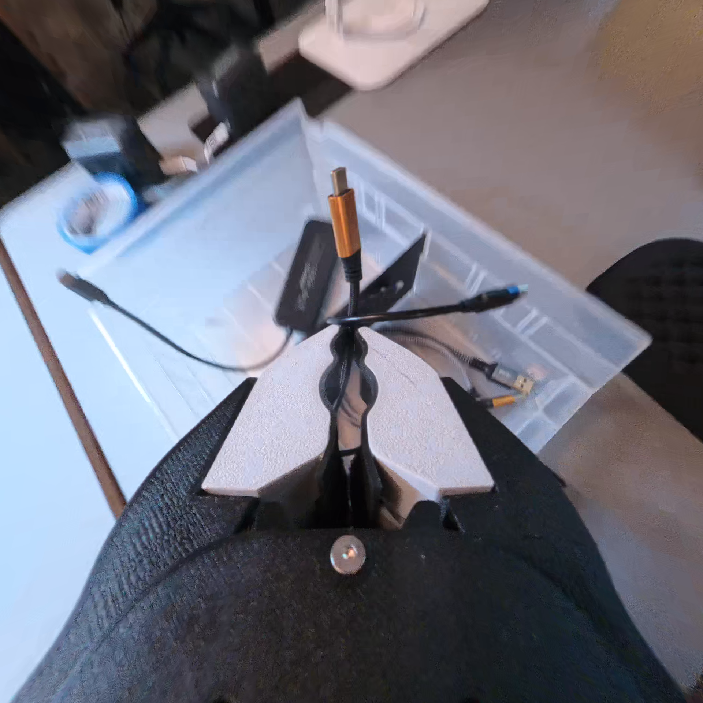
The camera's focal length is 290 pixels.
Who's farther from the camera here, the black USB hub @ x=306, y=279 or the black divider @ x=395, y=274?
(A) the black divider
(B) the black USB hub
B

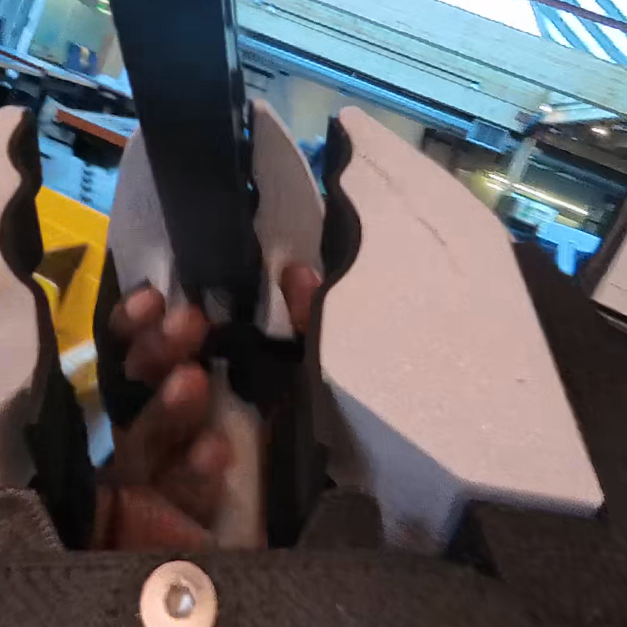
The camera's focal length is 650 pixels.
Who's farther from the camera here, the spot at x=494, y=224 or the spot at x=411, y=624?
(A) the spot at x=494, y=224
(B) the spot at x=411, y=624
A

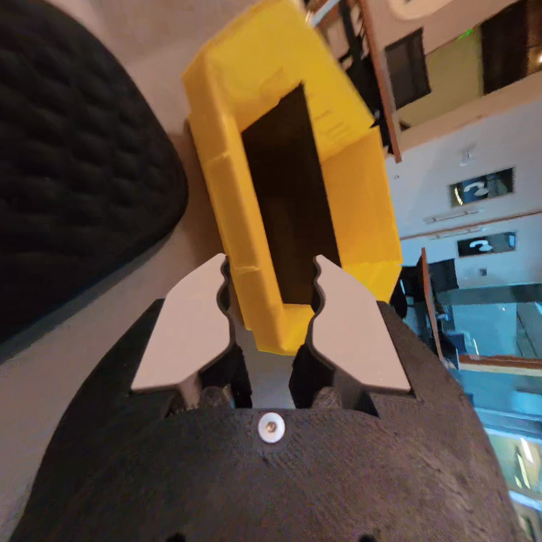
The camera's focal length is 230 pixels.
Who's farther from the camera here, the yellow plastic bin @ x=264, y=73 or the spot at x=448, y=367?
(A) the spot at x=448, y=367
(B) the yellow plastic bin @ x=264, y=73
A

